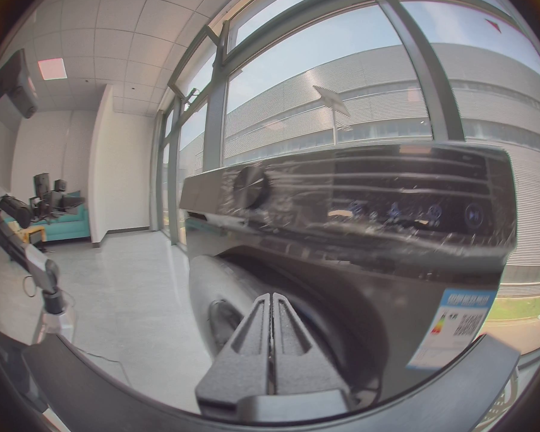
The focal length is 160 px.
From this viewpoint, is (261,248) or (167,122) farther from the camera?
(167,122)

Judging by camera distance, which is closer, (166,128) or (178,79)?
(178,79)

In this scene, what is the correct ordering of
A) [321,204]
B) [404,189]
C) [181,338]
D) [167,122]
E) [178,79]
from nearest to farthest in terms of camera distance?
[404,189], [321,204], [181,338], [178,79], [167,122]

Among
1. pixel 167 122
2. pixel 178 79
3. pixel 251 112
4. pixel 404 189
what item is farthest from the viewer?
pixel 167 122

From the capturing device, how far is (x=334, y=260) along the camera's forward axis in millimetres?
147

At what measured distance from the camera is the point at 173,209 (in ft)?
7.47

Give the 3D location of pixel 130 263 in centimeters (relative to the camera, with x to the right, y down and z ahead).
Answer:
(-175.2, 60.8, 152.6)

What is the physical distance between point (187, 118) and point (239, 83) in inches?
47.84

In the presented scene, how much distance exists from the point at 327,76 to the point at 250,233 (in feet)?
3.15

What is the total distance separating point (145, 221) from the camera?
10.387 ft

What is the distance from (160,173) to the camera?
3.06 meters

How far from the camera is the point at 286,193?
0.18 meters

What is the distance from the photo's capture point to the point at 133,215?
2950mm

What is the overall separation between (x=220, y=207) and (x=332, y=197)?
0.18m

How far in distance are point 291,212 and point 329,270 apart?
7.4cm

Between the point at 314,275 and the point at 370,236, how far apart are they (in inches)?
3.01

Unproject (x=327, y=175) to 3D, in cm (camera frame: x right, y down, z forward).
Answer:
(5.7, -4.0, 14.8)

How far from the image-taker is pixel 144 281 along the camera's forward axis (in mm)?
1200

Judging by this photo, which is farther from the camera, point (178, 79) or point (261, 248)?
point (178, 79)

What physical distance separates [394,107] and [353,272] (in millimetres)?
749

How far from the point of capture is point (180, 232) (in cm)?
234.4

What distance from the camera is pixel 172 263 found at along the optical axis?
1.68 m

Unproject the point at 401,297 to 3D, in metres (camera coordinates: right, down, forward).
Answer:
(0.121, 0.077, 0.108)
